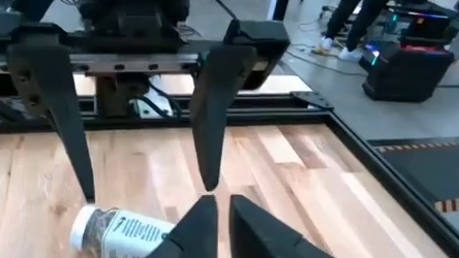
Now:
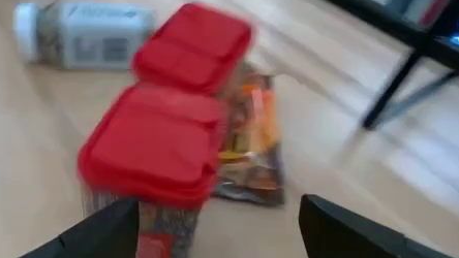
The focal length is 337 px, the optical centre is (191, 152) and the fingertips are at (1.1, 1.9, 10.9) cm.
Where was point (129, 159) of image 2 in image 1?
out of view
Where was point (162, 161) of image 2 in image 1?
out of view
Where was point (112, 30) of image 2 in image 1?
[137, 251]
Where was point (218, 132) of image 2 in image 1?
out of view
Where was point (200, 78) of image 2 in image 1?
out of view
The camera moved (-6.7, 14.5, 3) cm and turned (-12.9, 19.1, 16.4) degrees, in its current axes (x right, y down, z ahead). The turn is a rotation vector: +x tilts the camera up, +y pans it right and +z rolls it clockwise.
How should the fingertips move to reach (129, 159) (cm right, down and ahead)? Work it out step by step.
In image 1: out of view, so can't triangulate
Estimated depth ~ 11.9 cm
Right of the camera = (x - centre x) * depth / focal length = (129 - 191) * 11.9 / 337 = -2.2 cm
Down from the camera = (y - centre y) * depth / focal length = (159 - 152) * 11.9 / 337 = 0.2 cm
From the fingertips = (right, down, depth) - fingertips = (-2.2, 0.2, 11.9) - (1.1, 1.9, 10.9) = (-3.3, -1.7, 1.0) cm
Would closing now pinch that exact spot? maybe
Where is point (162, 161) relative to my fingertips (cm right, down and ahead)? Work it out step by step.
In image 1: out of view, so can't triangulate
Estimated depth ~ 12.0 cm
Right of the camera = (x - centre x) * depth / focal length = (162 - 191) * 12.0 / 337 = -1.0 cm
Down from the camera = (y - centre y) * depth / focal length = (161 - 152) * 12.0 / 337 = 0.3 cm
From the fingertips = (right, down, depth) - fingertips = (-1.0, 0.3, 12.0) - (1.1, 1.9, 10.9) = (-2.1, -1.6, 1.1) cm
Would closing now pinch that exact spot? no
